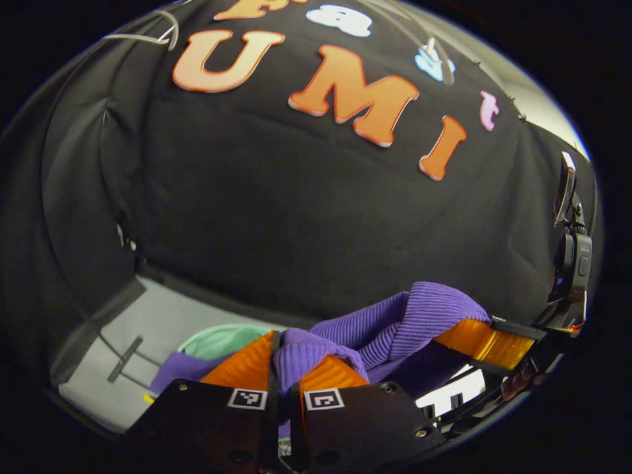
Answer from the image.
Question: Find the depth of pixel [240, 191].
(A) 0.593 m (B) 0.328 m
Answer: A

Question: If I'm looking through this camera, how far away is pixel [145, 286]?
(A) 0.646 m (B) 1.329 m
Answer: A

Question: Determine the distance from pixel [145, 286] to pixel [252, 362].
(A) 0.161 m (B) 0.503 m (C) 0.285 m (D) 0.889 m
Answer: D

